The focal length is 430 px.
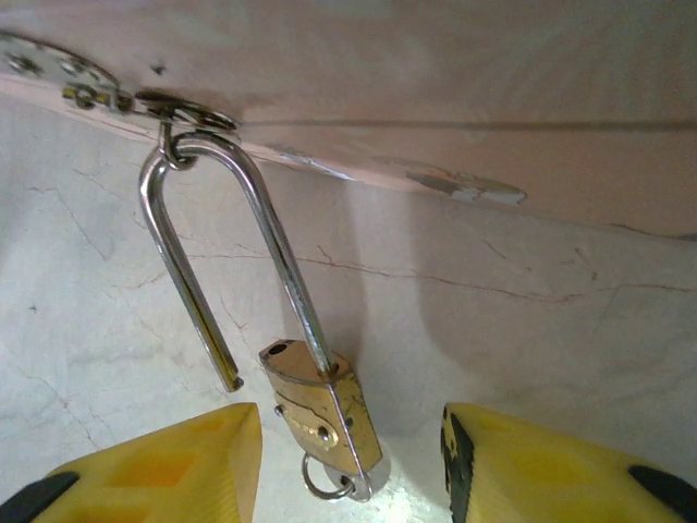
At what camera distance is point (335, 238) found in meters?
0.122

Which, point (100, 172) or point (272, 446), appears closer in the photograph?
point (272, 446)

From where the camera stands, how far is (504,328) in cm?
9.7

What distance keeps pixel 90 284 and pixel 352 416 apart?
0.148m

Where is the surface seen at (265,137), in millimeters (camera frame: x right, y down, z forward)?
(-14, -22, 75)

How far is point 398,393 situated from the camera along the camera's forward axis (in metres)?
0.108

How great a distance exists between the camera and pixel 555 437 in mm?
73

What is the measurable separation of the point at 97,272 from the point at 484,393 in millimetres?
165

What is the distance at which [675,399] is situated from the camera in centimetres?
8.0

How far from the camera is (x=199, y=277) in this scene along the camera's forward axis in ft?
0.491

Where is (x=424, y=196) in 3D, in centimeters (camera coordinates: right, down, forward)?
(2.1, -1.7, 10.9)

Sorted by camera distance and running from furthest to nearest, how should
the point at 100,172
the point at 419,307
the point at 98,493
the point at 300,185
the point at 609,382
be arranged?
the point at 100,172 > the point at 300,185 > the point at 419,307 > the point at 609,382 > the point at 98,493

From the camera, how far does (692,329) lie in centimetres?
8.0

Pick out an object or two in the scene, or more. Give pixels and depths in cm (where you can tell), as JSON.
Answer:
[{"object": "brass padlock", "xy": [321, 420], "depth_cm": 9.3}, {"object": "key", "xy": [374, 487]}, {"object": "hasp ring", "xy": [167, 144]}]

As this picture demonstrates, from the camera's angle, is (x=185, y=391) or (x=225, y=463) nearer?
(x=225, y=463)

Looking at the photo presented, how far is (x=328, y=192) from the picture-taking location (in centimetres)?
12.5

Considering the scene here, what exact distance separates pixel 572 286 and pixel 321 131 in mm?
64
